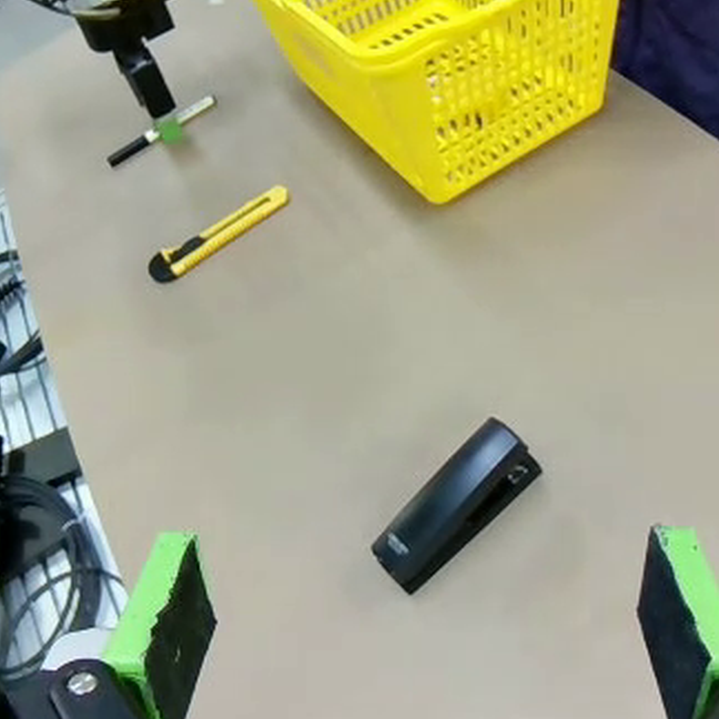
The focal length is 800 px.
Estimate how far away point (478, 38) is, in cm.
55.2
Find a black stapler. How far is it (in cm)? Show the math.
Pixel: (458, 507)
Edges: (388, 572), (520, 440)
Span in the image = sqrt((520 - 388)**2 + (572 - 440)**2) = 187 px
Real span ~ 11.3 cm
Distance = focal length * real span / span in the image = 800 * 11.3 / 187 = 48.3 cm
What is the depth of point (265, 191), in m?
0.747
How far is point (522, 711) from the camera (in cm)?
42.4
